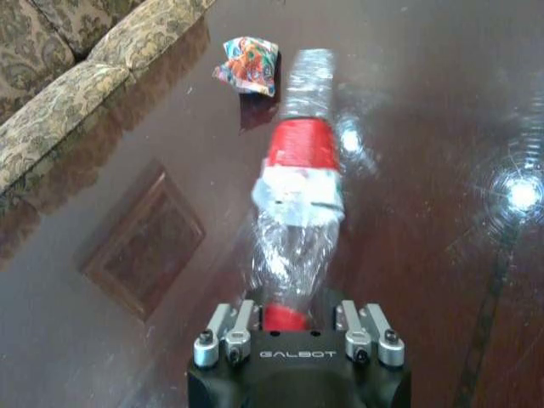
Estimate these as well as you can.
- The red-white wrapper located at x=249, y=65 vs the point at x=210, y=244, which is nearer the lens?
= point at x=210, y=244
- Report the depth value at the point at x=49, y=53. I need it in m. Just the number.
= 1.227
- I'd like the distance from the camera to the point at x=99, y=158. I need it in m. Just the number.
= 0.515
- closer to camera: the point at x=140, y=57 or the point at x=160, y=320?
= point at x=160, y=320
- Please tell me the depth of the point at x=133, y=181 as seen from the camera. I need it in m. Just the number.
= 0.427
